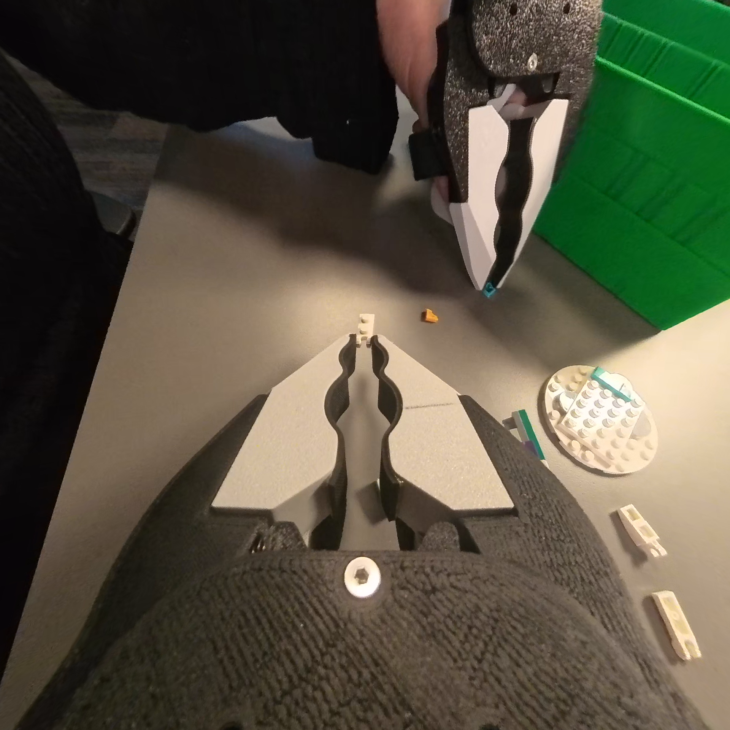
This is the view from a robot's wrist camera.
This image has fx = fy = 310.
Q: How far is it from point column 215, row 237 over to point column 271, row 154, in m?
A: approx. 0.112 meters
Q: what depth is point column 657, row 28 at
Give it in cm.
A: approx. 27.0 centimeters
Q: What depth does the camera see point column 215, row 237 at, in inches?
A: approx. 8.7 inches
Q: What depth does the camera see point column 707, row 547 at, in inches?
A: approx. 5.9 inches
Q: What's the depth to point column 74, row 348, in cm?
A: approx. 16.7 centimeters
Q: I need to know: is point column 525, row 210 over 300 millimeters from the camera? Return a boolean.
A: false
